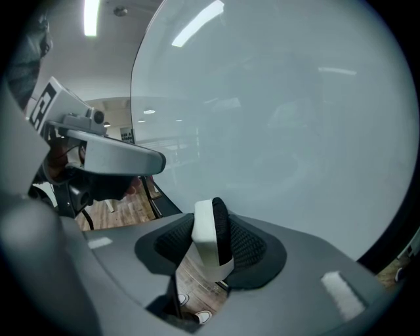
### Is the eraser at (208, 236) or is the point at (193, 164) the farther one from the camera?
The point at (193, 164) sits farther back.

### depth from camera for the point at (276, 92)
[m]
It's roughly 0.061 m from the lens.

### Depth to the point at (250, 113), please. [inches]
Somewhere near 3.3 in.

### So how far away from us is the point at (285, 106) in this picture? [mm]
Somewhere near 60 mm.

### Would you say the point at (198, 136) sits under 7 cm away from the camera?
no

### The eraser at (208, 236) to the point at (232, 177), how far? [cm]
Approximately 7.0 cm.

